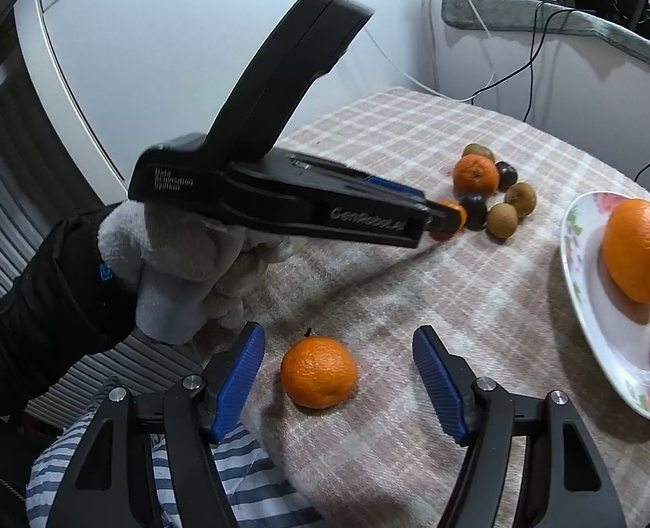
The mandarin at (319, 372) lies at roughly 11.5 centimetres from the camera.
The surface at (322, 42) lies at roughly 7.3 centimetres from the camera.
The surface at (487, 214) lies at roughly 17.1 centimetres from the camera.
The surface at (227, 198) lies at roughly 9.0 centimetres from the camera.
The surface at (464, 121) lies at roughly 28.3 centimetres from the camera.
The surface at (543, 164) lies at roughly 20.2 centimetres from the camera.
